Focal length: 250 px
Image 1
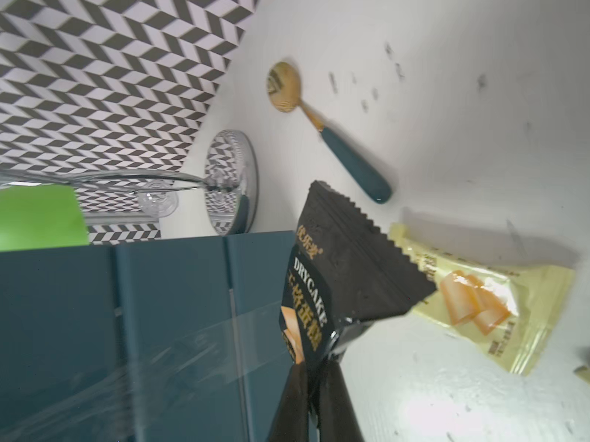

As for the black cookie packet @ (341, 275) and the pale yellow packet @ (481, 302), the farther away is the pale yellow packet.
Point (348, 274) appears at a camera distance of 7.8 centimeters.
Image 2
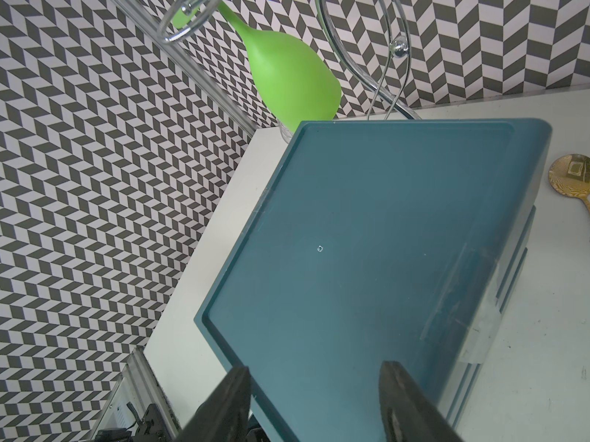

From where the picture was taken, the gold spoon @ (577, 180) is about 28.8 centimeters away.
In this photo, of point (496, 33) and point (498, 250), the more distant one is point (496, 33).
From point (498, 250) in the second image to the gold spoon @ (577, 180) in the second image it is 28.2 centimeters.
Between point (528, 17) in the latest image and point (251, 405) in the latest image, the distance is 49.0 centimeters.
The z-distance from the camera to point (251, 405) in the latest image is 14.9 centimeters.
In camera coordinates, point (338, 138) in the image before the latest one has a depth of 20.7 centimeters.
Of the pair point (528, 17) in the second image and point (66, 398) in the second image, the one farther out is point (66, 398) in the second image.
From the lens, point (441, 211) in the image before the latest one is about 15.8 centimeters away.
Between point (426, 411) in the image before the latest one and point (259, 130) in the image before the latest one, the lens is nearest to point (426, 411) in the image before the latest one.
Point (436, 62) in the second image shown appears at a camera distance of 41.3 centimeters.
